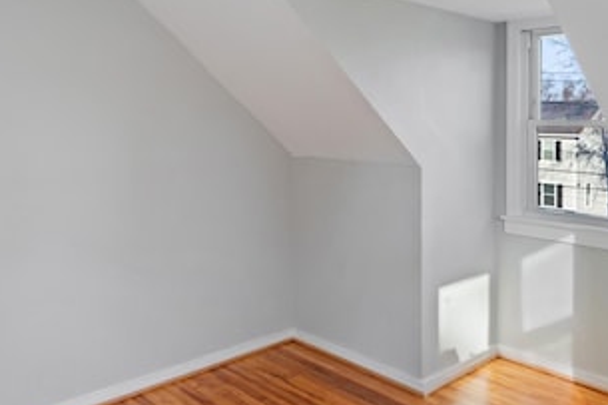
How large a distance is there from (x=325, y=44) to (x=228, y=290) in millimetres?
1710

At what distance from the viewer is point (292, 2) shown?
2.54 metres

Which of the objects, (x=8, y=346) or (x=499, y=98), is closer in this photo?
(x=8, y=346)

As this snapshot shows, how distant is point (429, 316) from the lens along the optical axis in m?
3.45

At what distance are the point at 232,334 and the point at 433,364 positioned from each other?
1.20 m

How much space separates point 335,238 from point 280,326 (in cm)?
74

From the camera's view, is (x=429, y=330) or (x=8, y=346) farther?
(x=429, y=330)

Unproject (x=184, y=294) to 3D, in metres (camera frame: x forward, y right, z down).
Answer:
(3.50, -0.71, 0.53)

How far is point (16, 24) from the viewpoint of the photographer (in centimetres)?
260

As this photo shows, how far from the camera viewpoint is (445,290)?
3551 millimetres

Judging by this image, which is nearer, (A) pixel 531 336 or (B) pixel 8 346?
(B) pixel 8 346

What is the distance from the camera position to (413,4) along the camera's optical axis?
3196 millimetres

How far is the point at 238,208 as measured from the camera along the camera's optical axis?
3.72 meters

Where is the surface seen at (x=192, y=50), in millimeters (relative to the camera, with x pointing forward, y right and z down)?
(3291, -640, -864)

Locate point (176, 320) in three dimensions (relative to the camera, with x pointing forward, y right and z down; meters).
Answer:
(3.48, -0.75, 0.67)

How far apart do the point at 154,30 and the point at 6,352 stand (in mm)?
1769

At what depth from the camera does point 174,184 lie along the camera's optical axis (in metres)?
3.35

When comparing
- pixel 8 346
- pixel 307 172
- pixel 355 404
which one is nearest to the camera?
pixel 8 346

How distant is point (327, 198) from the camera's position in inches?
151

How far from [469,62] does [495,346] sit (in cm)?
177

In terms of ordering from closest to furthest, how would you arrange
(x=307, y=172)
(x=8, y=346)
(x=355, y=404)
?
1. (x=8, y=346)
2. (x=355, y=404)
3. (x=307, y=172)

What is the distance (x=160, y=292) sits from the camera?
3375 millimetres

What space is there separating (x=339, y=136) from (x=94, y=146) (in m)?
1.37
